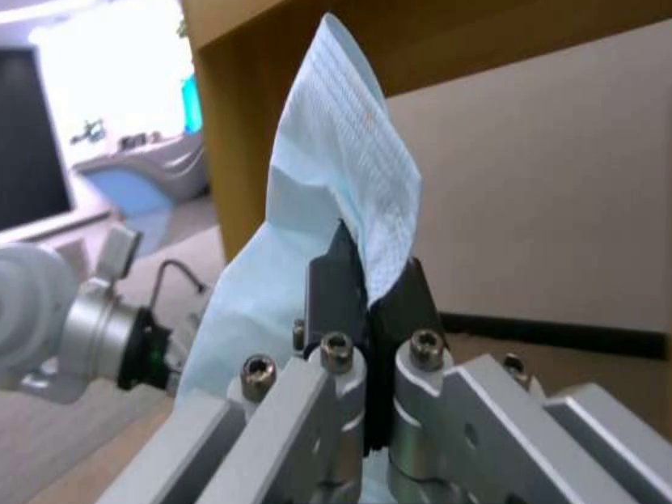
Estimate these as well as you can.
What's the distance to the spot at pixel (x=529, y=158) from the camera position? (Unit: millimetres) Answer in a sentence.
The range from the camera to the spot at pixel (x=529, y=158) is 996 millimetres.
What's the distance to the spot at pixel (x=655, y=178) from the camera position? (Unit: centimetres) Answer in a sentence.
Relative to the camera, the spot at pixel (x=655, y=178) sits at a depth of 86.1 centimetres.
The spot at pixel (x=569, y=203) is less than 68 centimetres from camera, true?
no
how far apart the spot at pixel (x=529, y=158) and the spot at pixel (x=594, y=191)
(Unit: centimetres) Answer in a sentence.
The straight-line distance between the spot at pixel (x=529, y=158) and the spot at pixel (x=594, y=191) is 15.3 centimetres.
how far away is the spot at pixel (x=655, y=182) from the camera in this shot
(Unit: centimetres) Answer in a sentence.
The spot at pixel (x=655, y=182) is at a depth of 86.3 centimetres.
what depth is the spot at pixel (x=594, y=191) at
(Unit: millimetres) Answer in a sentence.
Looking through the camera, the spot at pixel (x=594, y=191) is about 933 millimetres away.
